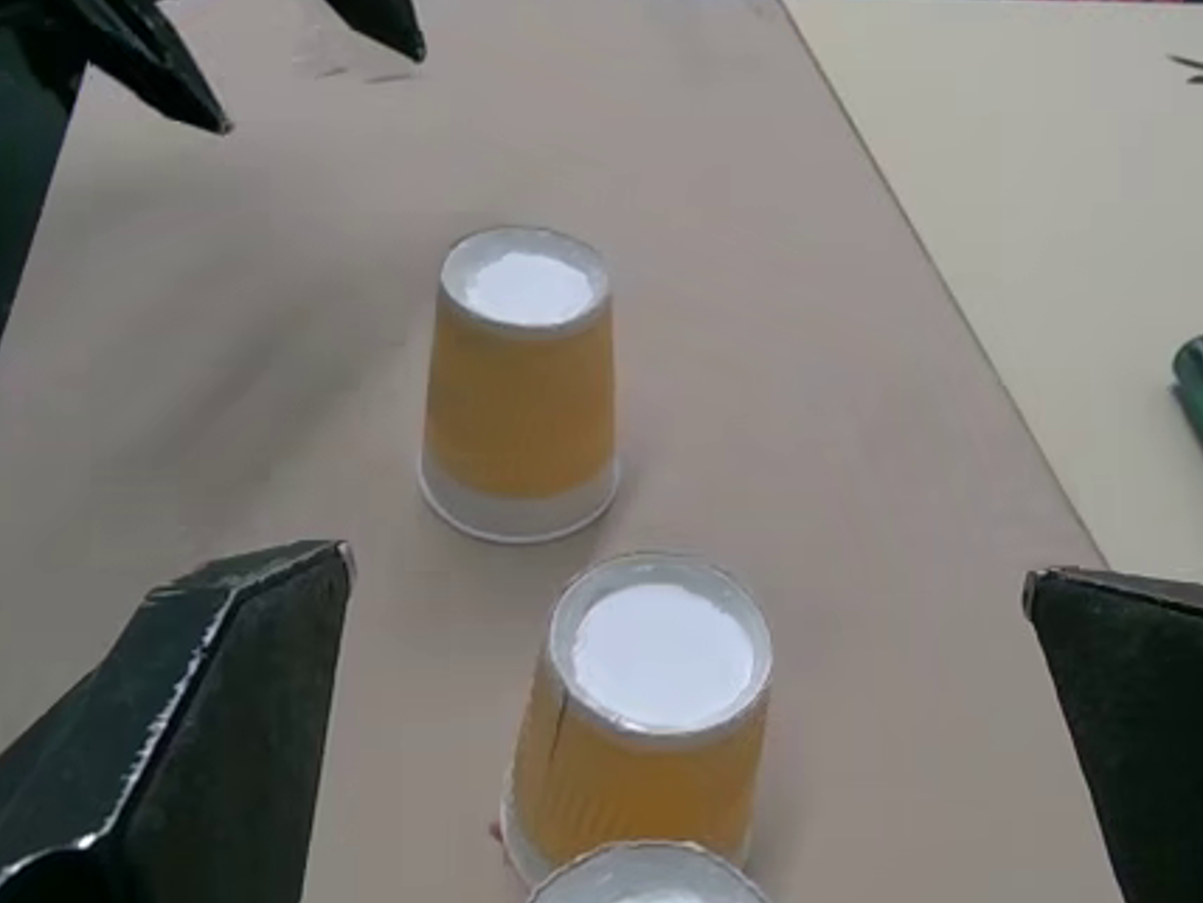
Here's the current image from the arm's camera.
- Compute the real length of the top cup at (521, 414).
(a) 17.6 cm (b) 10.4 cm (c) 29.5 cm
- (b)
- the top cup at (521, 414) how wide
(a) 6.0 cm (b) 2.3 cm (c) 3.7 cm
- (a)
